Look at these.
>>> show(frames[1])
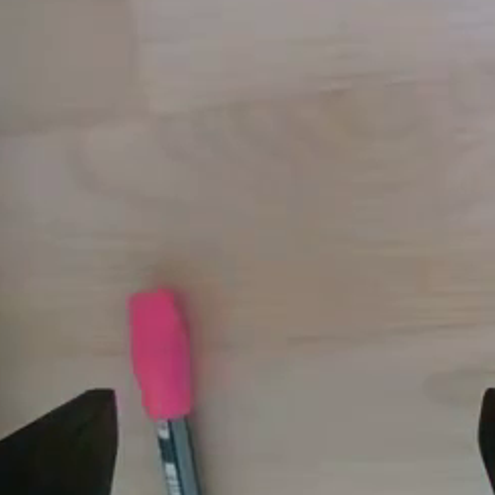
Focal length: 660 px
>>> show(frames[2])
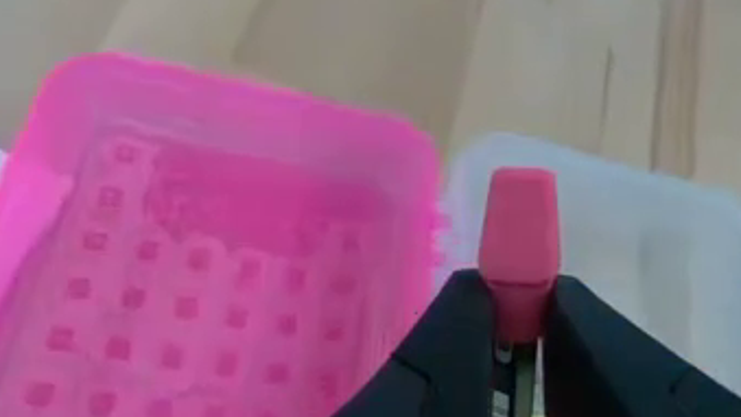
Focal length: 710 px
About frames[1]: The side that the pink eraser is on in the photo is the left.
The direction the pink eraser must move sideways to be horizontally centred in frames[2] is left.
